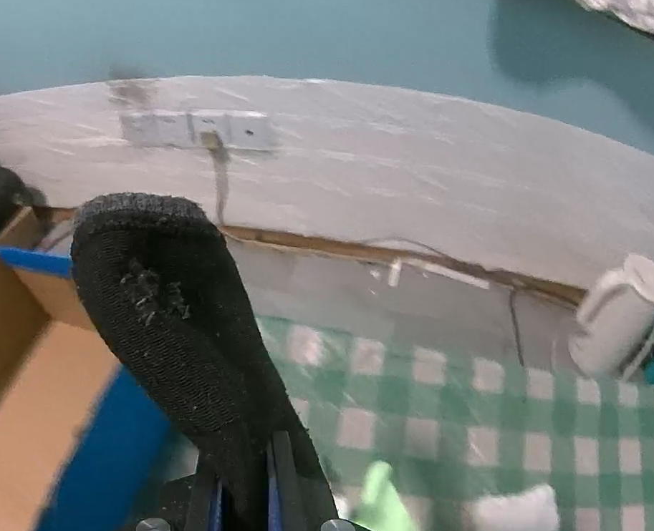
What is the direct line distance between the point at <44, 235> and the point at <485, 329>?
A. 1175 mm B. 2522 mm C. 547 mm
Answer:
A
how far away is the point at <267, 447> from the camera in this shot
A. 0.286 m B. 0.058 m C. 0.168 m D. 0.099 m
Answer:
D
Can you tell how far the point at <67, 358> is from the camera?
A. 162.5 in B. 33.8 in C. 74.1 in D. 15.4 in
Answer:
D
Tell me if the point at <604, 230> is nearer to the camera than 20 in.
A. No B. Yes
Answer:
A
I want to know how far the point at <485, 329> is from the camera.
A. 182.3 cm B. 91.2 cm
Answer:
B
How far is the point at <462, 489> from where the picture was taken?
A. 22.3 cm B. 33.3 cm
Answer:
B
